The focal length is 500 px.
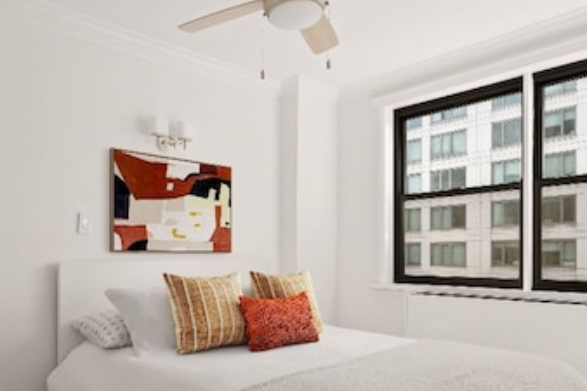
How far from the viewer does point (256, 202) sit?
4.03 meters

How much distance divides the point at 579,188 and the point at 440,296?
1106 millimetres

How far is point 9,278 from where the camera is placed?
8.44ft

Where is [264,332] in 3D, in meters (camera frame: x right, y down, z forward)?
(-0.16, 0.72, 2.55)

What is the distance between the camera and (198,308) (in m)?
2.54

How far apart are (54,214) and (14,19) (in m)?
1.10

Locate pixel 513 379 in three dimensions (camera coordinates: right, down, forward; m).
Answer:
(0.82, 0.71, 1.99)

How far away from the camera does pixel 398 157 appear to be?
14.7 feet

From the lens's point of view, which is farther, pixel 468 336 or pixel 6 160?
pixel 468 336

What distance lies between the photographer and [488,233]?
13.2ft

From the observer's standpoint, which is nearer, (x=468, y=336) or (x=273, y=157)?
(x=468, y=336)

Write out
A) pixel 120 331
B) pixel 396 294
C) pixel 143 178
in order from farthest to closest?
pixel 396 294, pixel 143 178, pixel 120 331

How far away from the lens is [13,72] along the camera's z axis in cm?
272

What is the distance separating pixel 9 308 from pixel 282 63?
8.46 feet

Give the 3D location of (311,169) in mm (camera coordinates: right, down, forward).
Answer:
(124, -199, 4325)

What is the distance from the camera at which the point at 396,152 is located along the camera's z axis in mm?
4481

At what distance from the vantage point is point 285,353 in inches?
95.2

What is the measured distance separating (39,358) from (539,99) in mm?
3654

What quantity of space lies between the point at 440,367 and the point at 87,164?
2.26m

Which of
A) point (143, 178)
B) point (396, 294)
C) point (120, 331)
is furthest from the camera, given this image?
point (396, 294)

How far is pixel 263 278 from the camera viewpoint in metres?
2.98

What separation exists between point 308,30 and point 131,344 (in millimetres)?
1801

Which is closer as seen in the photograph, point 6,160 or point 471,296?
point 6,160
